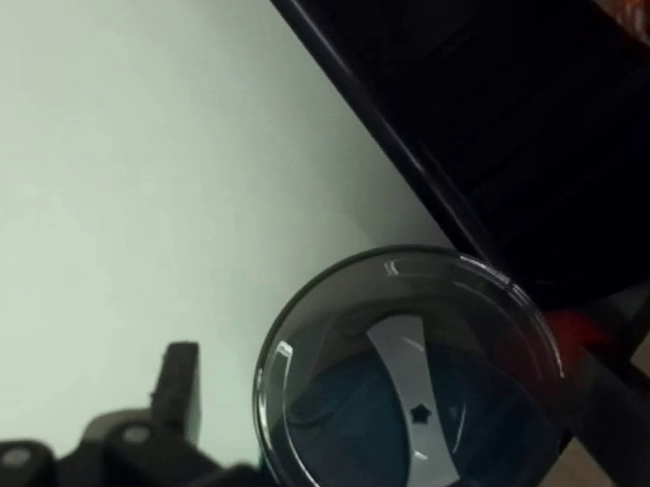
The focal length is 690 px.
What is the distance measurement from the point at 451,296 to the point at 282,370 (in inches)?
2.48

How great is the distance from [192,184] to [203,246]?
2.8cm

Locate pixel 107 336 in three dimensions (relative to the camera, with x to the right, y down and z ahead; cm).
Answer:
(-10.3, 4.4, 31.5)

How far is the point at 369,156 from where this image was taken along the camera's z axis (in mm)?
306

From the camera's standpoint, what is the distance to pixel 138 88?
0.303 metres

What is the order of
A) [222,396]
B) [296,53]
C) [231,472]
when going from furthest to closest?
[222,396], [296,53], [231,472]

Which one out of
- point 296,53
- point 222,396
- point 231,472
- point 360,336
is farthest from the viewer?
point 222,396

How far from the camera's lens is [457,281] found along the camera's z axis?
0.239 meters

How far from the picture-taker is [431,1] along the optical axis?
1.010ft

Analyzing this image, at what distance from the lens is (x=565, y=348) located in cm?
28.1

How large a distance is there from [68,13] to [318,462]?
0.219 metres

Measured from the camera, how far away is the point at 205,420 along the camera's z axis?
1.074 feet

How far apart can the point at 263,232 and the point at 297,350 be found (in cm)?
8.4

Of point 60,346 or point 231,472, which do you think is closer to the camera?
point 231,472

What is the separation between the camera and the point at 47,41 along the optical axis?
11.78 inches

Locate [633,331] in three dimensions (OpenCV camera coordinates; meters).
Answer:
(0.117, 0.034, 0.275)

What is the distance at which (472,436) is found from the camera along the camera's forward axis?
0.781 ft

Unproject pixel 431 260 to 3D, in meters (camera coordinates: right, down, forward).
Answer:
(0.036, 0.006, 0.237)

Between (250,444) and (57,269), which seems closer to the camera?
(57,269)

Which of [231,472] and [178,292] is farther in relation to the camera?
[178,292]

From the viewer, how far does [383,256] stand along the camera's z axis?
239mm

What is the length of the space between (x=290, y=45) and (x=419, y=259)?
0.390 feet

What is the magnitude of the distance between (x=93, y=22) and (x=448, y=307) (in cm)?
19.7
